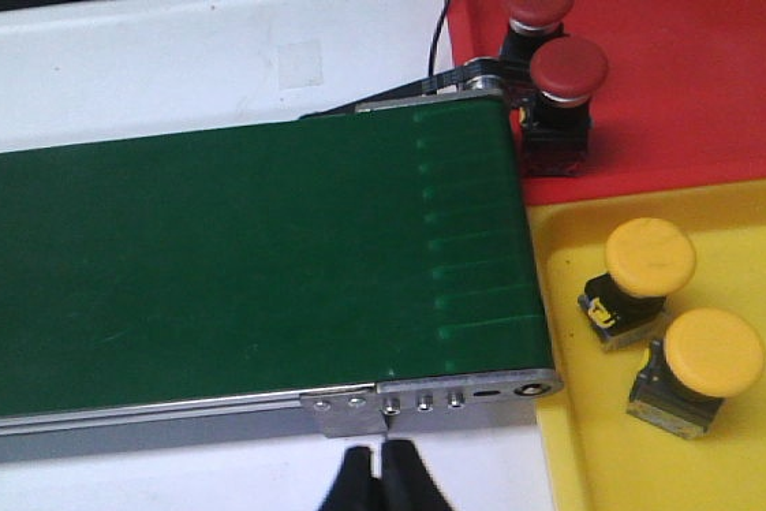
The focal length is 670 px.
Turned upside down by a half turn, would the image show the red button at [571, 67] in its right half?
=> No
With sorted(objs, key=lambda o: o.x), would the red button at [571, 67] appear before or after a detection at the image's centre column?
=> After
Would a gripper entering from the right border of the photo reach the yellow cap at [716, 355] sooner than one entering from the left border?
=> Yes
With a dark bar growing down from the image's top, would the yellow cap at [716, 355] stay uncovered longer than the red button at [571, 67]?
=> Yes
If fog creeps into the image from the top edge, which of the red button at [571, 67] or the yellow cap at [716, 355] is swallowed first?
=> The red button
